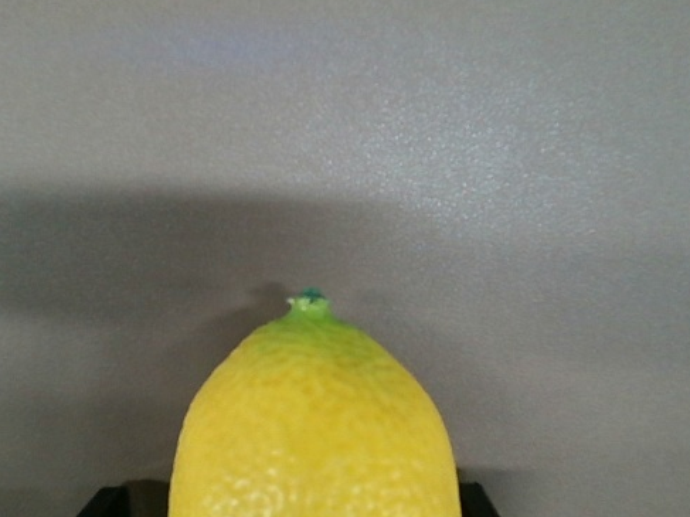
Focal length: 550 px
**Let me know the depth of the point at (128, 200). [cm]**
Approx. 13.0cm

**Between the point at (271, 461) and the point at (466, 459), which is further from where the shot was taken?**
The point at (466, 459)

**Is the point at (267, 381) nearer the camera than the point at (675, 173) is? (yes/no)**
Yes

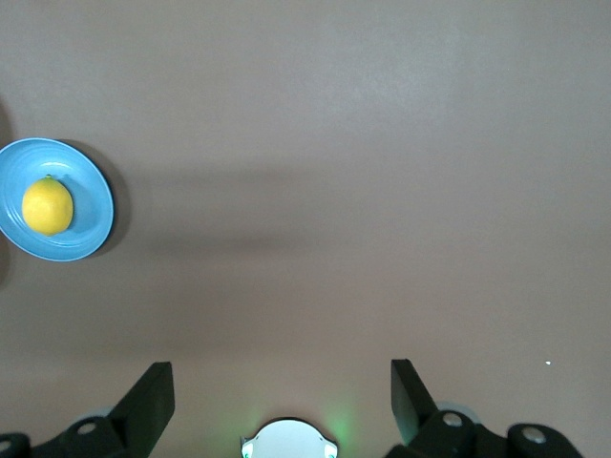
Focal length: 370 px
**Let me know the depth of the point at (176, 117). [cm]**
Approx. 55.6cm

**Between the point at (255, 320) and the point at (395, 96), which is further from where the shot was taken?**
The point at (255, 320)

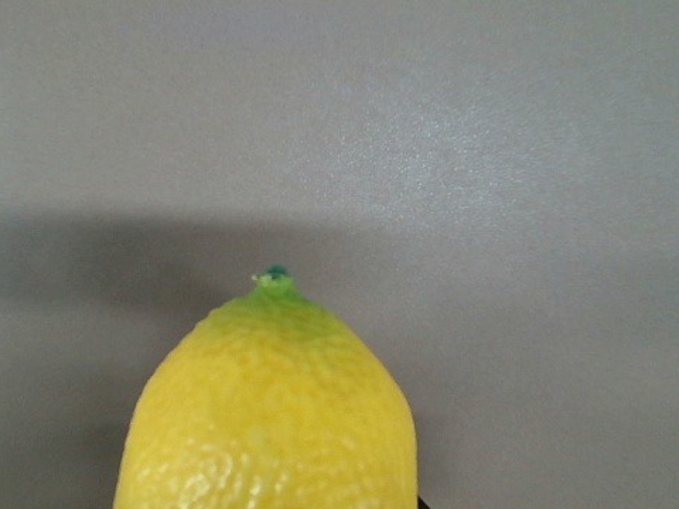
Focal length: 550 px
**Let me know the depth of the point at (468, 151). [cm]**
Approx. 19.0cm

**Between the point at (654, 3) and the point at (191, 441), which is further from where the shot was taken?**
The point at (654, 3)

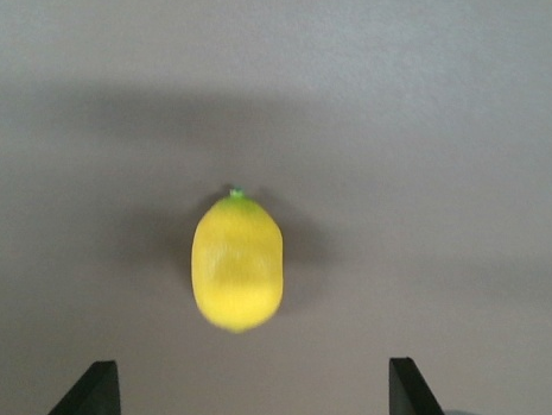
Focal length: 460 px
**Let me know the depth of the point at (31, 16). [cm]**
Approx. 29.5cm

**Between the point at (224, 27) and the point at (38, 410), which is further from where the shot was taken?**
The point at (38, 410)

